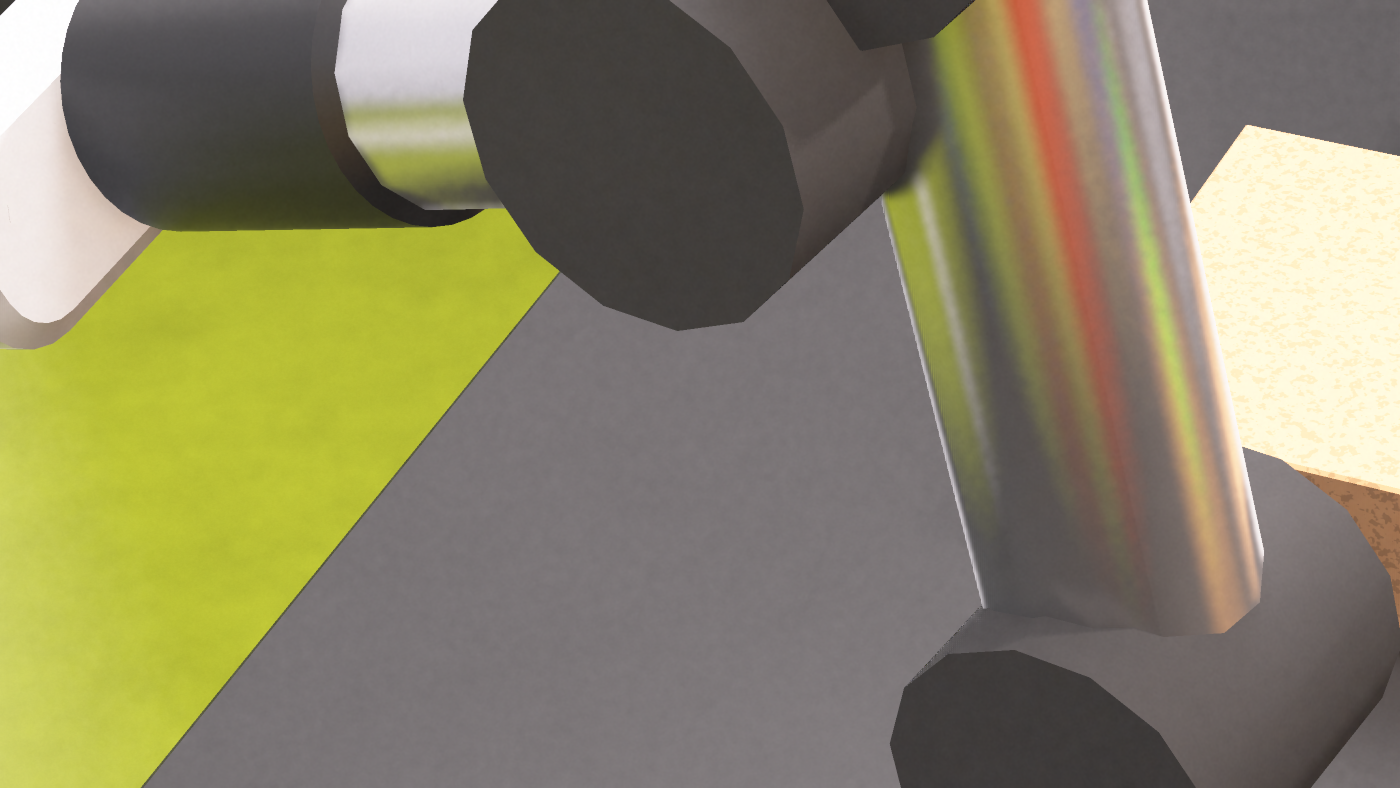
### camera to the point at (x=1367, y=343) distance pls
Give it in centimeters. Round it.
91cm

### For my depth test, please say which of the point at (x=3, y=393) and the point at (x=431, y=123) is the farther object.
the point at (x=3, y=393)

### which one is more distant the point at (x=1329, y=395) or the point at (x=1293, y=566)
the point at (x=1329, y=395)

